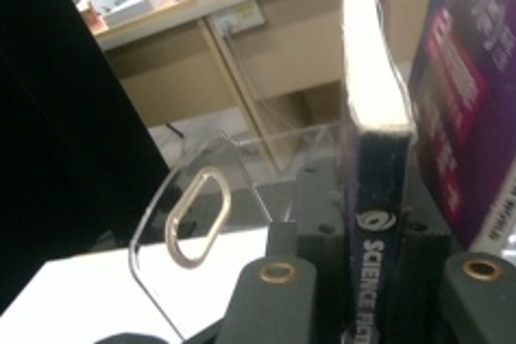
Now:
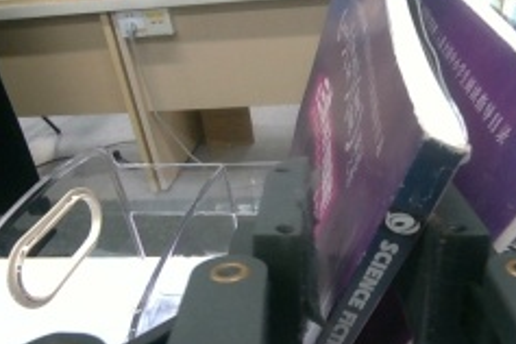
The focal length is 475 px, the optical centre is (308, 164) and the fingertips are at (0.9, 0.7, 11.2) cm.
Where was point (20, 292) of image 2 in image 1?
[179, 256]
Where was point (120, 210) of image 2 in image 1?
[244, 182]
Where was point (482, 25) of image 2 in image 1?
out of view
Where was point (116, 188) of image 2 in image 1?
[238, 166]
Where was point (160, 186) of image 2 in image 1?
[278, 168]
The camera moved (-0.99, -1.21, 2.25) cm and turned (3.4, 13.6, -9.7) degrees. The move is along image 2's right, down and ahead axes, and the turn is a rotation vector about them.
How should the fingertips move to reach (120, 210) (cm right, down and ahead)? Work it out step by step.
Same point in image 1: (244, 182)
Lens distortion: small
With the camera's turn undone = (244, 182) rotated by (-3.4, -13.6, 9.7) degrees = (118, 191)
Disparity in y = 191 - 210 = -19 px
Pixels from centre = 191 - 164 = 27 px
Depth = (focal length * move down - pixels from centre * move ahead) / disparity = (475 * (-1.21) - 27 * 2.25) / (-19) = (-574.75 - 60.75) / (-19) = -635.5 / (-19) = 33.4 cm
Right of the camera = (x - centre x) * depth / focal length = (120 - 308) * 33.4 / 475 = -13.2 cm
Down from the camera = (y - centre y) * depth / focal length = (210 - 164) * 33.4 / 475 = 3.2 cm
From the fingertips = (right, down, depth) - fingertips = (-13.2, 3.2, 33.4) - (0.9, 0.7, 11.2) = (-14.1, 2.5, 22.2) cm
Would the fingertips close on that exact spot? no
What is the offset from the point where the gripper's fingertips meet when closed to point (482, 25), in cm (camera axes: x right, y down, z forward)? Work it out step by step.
Same point in image 1: out of view, so can't triangulate
Estimated depth ≈ 11.1 cm
Right of the camera = (x - centre x) * depth / focal length = (482 - 308) * 11.1 / 475 = 4.1 cm
Down from the camera = (y - centre y) * depth / focal length = (25 - 164) * 11.1 / 475 = -3.2 cm
From the fingertips = (right, down, depth) - fingertips = (4.1, -3.2, 11.1) - (0.9, 0.7, 11.2) = (3.2, -3.9, -0.1) cm
Would the fingertips close on that exact spot? no
